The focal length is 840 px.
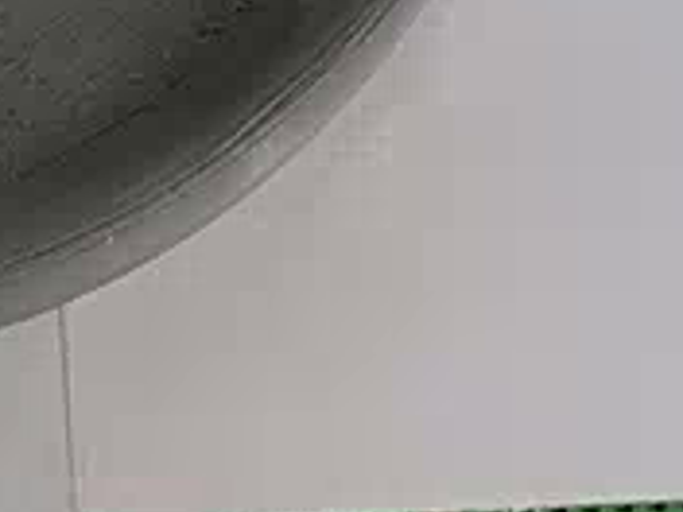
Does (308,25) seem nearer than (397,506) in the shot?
Yes

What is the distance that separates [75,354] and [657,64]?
1.087 ft

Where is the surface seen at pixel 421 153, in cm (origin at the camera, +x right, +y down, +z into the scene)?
(3.8, -5.2, 45.3)

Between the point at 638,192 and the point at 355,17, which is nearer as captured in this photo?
the point at 355,17

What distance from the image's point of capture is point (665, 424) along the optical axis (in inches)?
18.28

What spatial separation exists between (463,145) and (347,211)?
6.8cm

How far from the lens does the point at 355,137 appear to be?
44.8 cm

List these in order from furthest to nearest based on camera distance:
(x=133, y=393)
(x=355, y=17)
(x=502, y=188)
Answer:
(x=502, y=188), (x=133, y=393), (x=355, y=17)

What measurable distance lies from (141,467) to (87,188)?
330mm

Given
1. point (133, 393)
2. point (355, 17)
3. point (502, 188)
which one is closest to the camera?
point (355, 17)

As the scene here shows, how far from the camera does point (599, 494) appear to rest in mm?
458

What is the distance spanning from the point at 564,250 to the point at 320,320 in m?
0.129

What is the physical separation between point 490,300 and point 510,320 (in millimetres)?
14

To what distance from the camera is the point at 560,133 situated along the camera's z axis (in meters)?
0.464

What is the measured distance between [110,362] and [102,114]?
30.6 cm

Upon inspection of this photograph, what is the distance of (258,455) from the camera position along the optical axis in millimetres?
430

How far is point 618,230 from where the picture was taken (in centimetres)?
46.6

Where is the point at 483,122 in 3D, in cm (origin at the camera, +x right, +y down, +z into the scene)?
(6.8, -6.7, 45.8)

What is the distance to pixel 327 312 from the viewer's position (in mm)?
441

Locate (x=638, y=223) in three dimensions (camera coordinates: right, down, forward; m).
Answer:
(0.146, -0.015, 0.467)

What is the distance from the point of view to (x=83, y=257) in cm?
11.6

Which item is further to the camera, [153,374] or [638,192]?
[638,192]

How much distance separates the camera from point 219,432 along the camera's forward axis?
428 mm
